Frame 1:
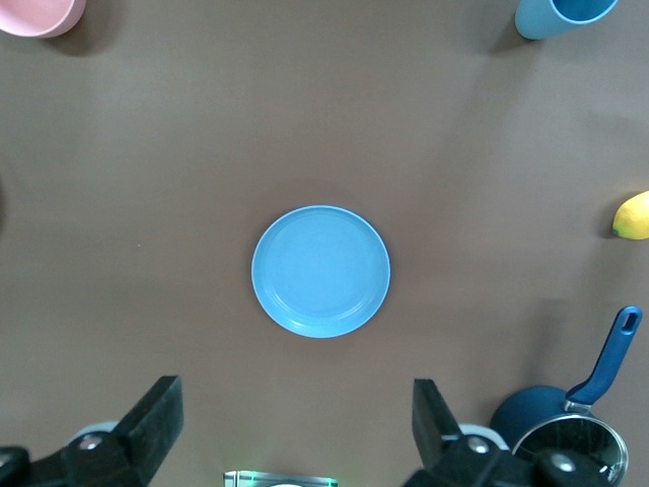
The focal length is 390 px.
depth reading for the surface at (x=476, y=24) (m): 0.51
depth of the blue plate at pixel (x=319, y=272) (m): 0.58
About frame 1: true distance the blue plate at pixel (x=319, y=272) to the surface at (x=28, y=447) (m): 0.59
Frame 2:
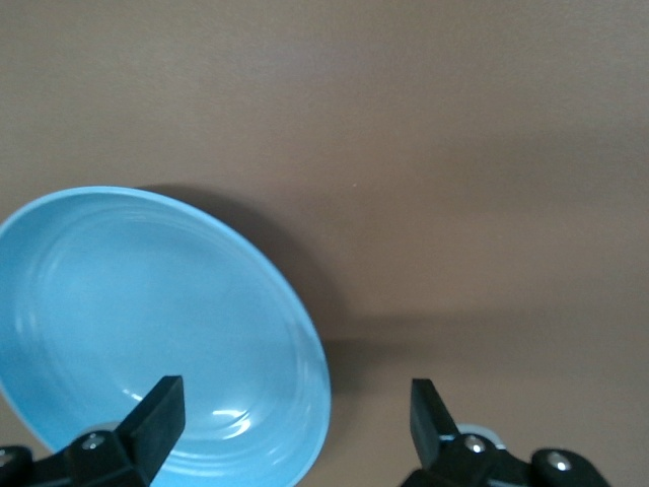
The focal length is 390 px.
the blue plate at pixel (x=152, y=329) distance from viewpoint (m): 0.22
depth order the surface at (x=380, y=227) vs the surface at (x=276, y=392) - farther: surface at (x=276, y=392)
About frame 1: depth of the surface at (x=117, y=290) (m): 0.60
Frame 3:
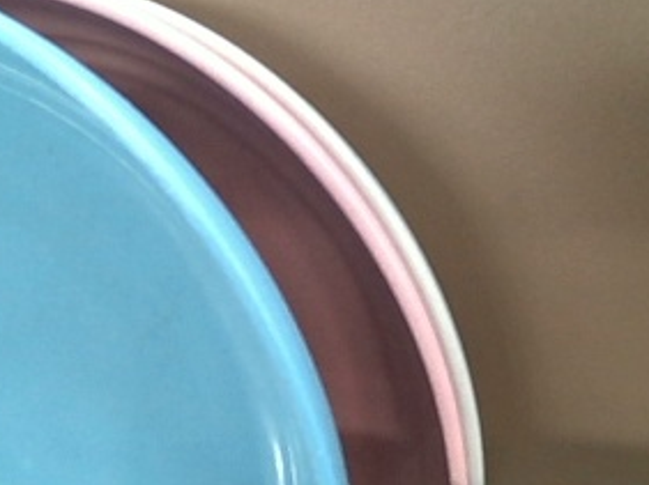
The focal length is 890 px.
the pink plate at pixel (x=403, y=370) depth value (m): 0.17
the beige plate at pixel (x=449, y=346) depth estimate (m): 0.16
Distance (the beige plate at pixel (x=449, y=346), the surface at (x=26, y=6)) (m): 0.10
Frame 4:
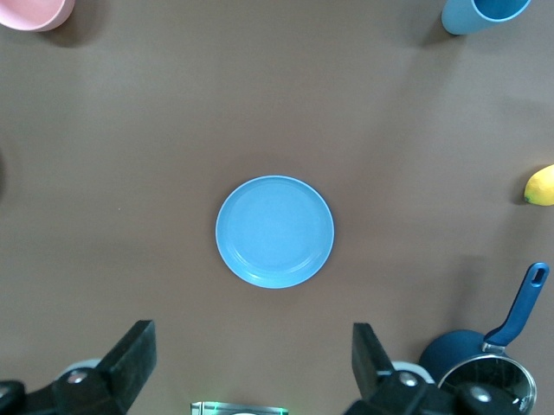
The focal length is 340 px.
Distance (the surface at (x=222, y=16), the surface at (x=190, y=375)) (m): 0.65
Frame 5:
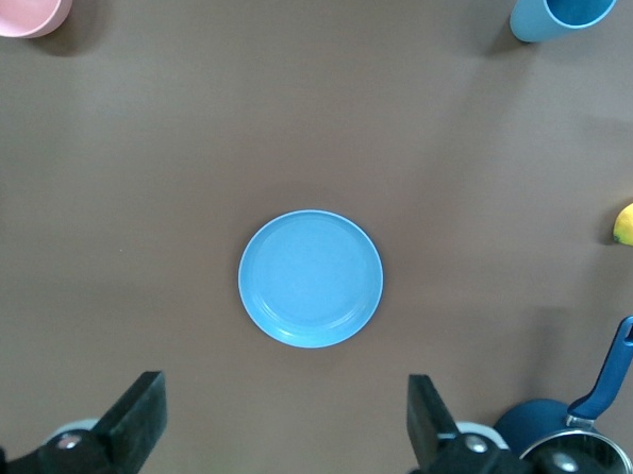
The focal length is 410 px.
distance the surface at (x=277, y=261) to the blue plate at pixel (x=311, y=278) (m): 0.05
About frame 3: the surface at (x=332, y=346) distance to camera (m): 0.18
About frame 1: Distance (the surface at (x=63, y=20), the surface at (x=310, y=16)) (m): 0.30
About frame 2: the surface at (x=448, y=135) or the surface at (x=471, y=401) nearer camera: surface at (x=448, y=135)
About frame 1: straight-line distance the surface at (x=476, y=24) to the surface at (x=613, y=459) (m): 0.63
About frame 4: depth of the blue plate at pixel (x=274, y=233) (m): 0.58
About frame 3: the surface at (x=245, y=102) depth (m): 0.16
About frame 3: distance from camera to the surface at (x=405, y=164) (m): 0.19
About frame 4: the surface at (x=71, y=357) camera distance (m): 0.65
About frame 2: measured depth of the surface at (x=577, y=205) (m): 0.16
